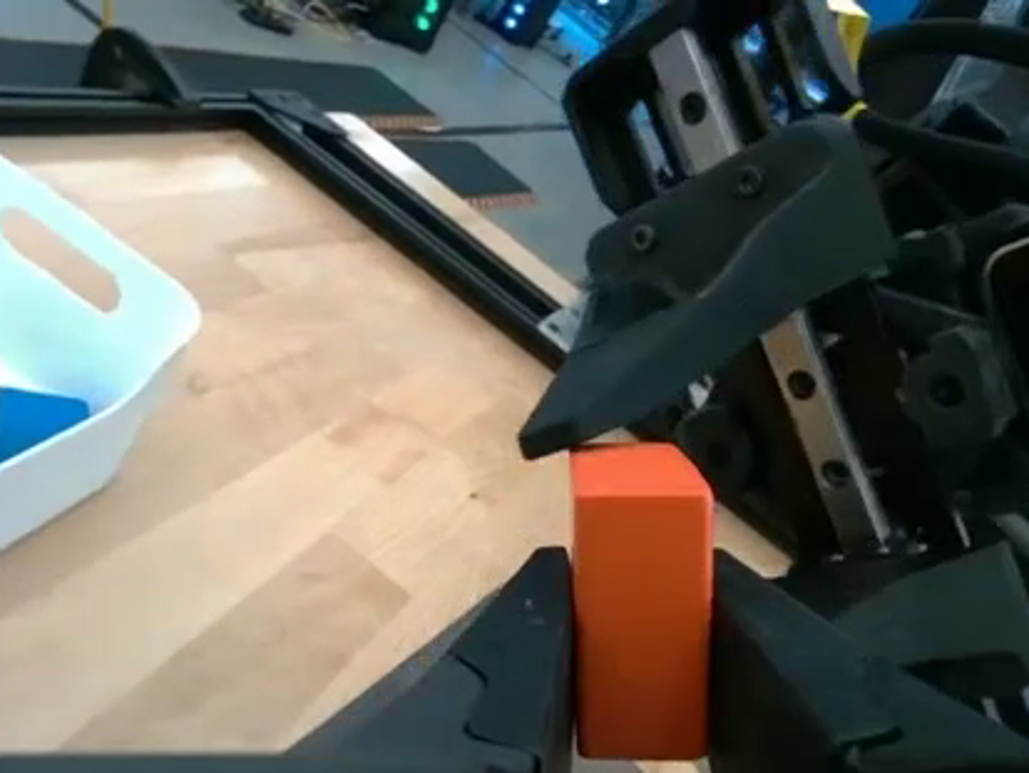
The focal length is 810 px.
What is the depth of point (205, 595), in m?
0.306
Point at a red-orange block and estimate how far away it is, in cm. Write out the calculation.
Location: (642, 597)
Edge pixels: (572, 601), (712, 601)
Span in the image = 712 - 572 = 140 px
True span ≈ 1.5 cm
Distance from the camera = focal length · true span / span in the image = 810 · 1.5 / 140 = 8.7 cm
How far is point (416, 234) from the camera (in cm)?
61.1
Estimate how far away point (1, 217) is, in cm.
30.7
